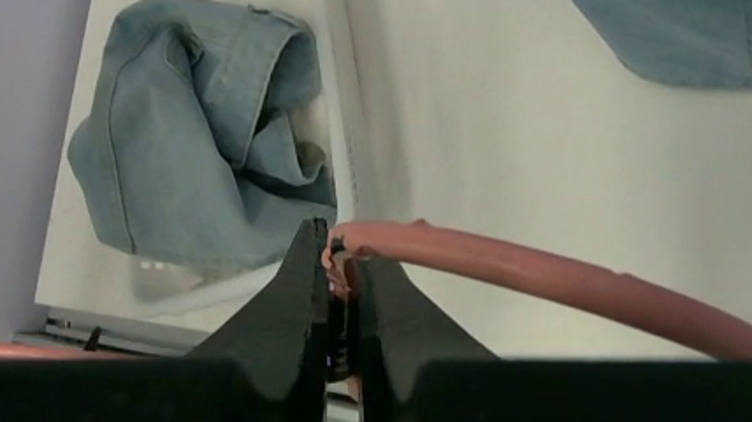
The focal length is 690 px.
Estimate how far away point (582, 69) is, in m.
0.531
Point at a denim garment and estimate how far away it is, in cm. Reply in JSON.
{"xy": [188, 160], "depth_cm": 51.1}
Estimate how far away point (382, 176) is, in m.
0.614
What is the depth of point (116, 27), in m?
0.569
